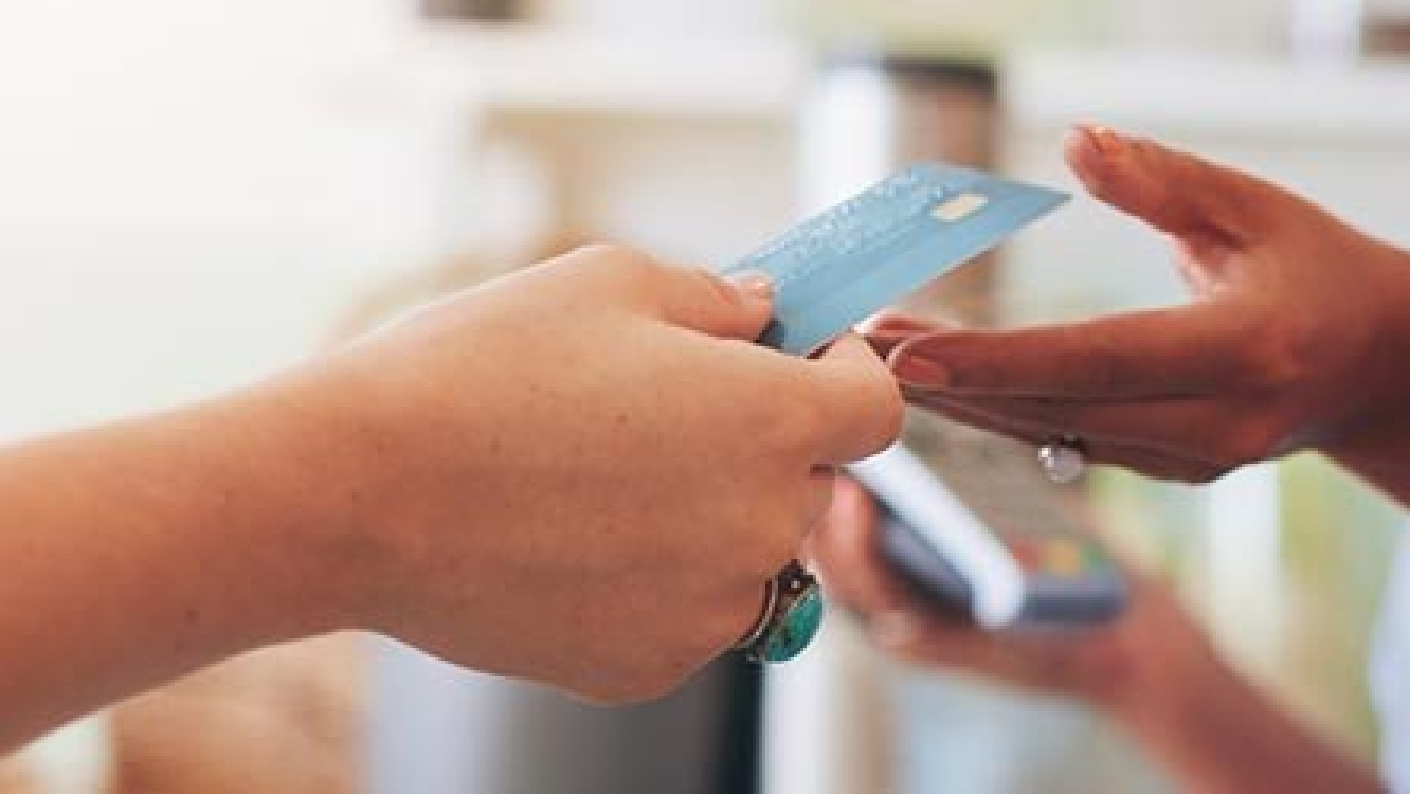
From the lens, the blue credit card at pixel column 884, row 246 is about 1.42 meters away.
